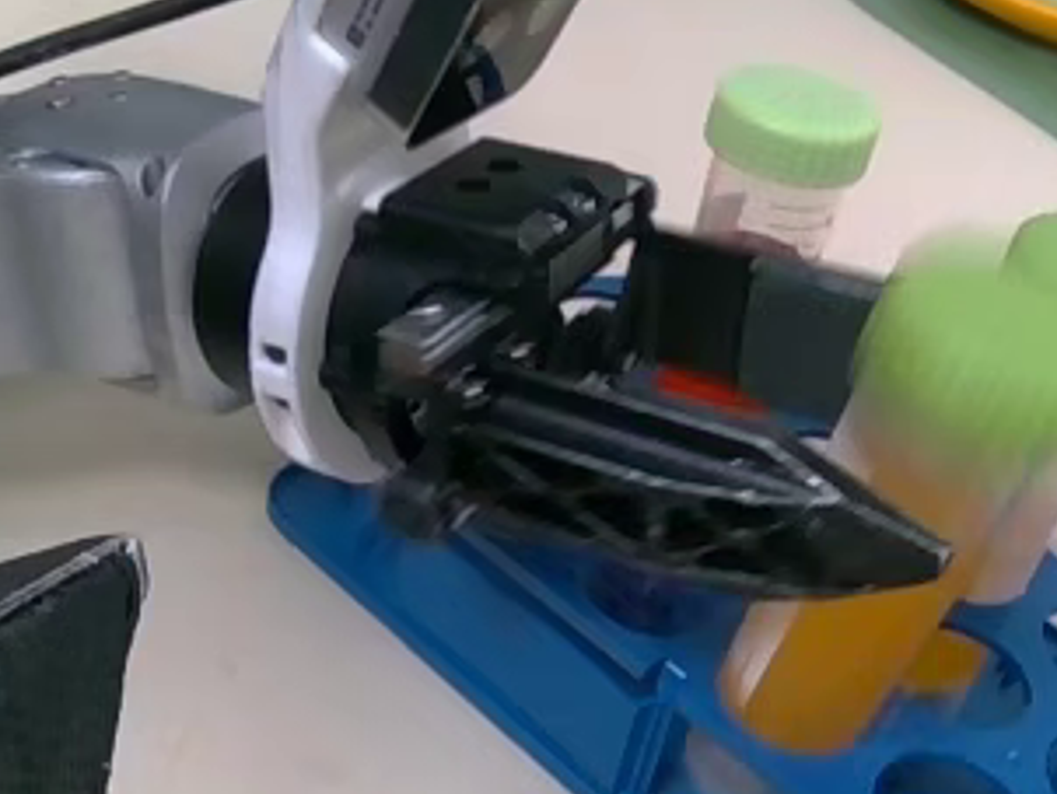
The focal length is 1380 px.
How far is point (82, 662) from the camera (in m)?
0.088
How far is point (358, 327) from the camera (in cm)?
22.6
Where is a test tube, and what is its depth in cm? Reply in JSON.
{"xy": [988, 379], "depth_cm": 19.0}
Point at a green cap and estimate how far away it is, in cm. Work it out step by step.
Pixel: (785, 124)
Opposite edges: (716, 101), (872, 153)
Span in pixels = sqrt((872 - 716)**2 + (153 - 101)**2) = 164 px
True span ~ 3.2 cm
Depth = focal length * true span / span in pixels = 1380 * 3.2 / 164 = 26.9 cm
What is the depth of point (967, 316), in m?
0.197
